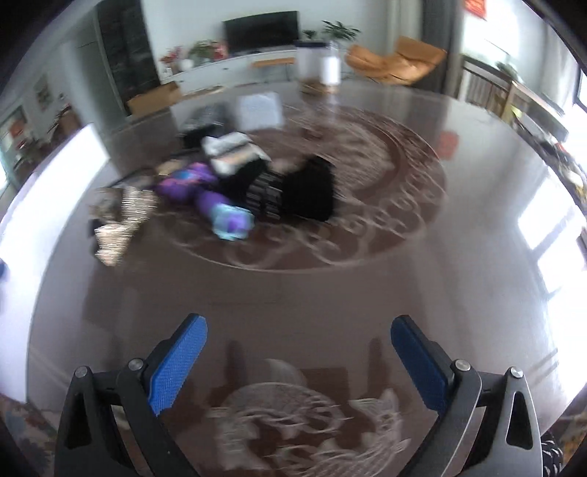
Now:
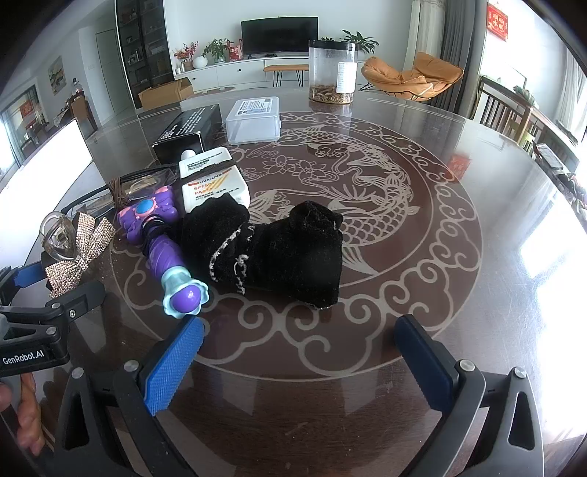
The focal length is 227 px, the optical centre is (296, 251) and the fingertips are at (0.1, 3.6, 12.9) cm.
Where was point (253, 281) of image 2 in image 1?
[277, 211]
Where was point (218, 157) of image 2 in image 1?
[235, 139]
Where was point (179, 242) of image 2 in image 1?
[223, 192]
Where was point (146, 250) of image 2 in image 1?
[192, 204]
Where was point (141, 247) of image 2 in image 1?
[182, 208]
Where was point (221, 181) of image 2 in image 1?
[243, 154]
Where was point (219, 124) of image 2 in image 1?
[227, 118]
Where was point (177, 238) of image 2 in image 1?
[219, 191]
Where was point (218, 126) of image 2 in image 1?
[226, 118]
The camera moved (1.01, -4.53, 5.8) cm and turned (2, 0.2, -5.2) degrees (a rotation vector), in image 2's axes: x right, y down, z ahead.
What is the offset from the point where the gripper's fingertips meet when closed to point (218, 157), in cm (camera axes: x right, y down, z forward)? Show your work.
Match in image 1: (235, 139)
Lens distortion: significant, but it mostly cancels in the depth
Corrected for the turn = (235, 139) rotated by (-2, -0.2, 5.2) degrees = (245, 144)
Parallax in x = 245 - 218 = 27 px
Pixels from centre = 245 - 296 = -51 px
Depth = (focal length * move right - pixels from centre * move ahead) / parallax = (227 * 1.01 - (-51) * 5.8) / 27 = (229.27 - (-295.8)) / 27 = 525.07 / 27 = 19.4 cm
Right of the camera ~ -7.5 cm
Down from the camera ~ -9.0 cm
From the fingertips = (right, down, depth) - fingertips = (-7.5, -9.0, 19.4) - (0.1, 3.6, 12.9) = (-7.6, -12.6, 6.5) cm
If I closed now, would that point be between the fingertips? no
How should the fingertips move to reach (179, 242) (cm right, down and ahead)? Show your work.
Match in image 1: (223, 192)
Lens distortion: too large to triangulate
Depth ~ 12.1 cm
Right of the camera ~ -6.9 cm
Down from the camera ~ -0.6 cm
From the fingertips = (right, down, depth) - fingertips = (-6.9, -0.6, 12.1) - (0.1, 3.6, 12.9) = (-7.0, -4.2, -0.8) cm
If I closed now, would that point be between the fingertips? no
